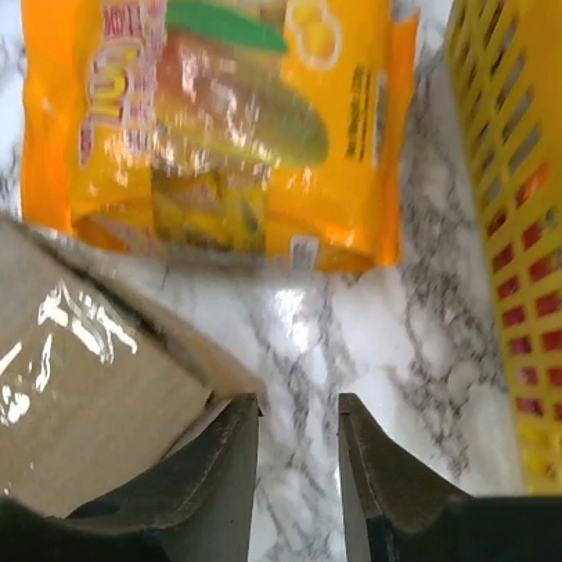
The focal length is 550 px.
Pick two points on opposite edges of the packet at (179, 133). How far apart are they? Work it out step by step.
Real size ≈ 17.7 cm
Edge pixels: (25, 132), (402, 136)
Apparent size = sqrt((402 - 25)^2 + (136 - 132)^2) = 377 px
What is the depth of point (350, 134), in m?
0.236
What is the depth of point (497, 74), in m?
0.233
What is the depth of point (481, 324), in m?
0.305
